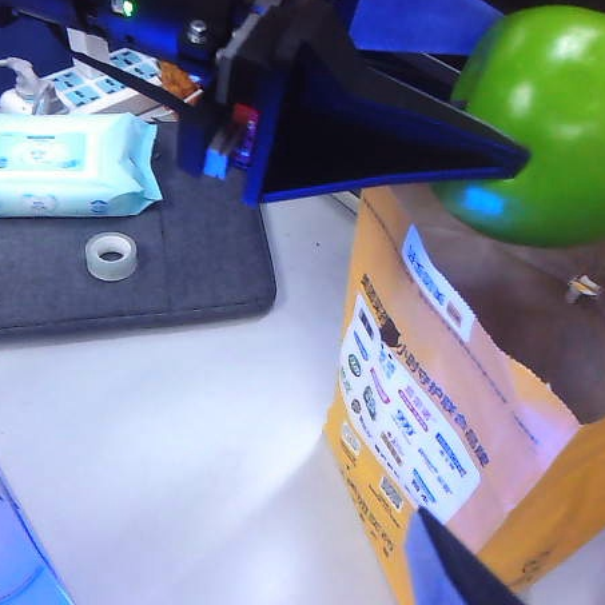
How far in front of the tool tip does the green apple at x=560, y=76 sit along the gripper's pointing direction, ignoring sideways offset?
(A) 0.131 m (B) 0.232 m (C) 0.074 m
(A) 0.131 m

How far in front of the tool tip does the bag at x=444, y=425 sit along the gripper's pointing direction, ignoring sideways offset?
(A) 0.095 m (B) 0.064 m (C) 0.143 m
(C) 0.143 m

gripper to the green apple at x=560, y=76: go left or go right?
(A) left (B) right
(B) right

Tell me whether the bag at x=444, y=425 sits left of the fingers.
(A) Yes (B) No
(B) No

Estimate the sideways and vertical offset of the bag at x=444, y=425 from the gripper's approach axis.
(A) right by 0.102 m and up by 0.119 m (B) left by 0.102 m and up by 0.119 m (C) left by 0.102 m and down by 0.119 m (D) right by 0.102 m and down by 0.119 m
(D) right by 0.102 m and down by 0.119 m

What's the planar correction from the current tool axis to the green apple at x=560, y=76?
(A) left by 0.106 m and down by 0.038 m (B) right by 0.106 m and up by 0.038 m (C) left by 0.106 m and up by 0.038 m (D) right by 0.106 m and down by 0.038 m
(B) right by 0.106 m and up by 0.038 m

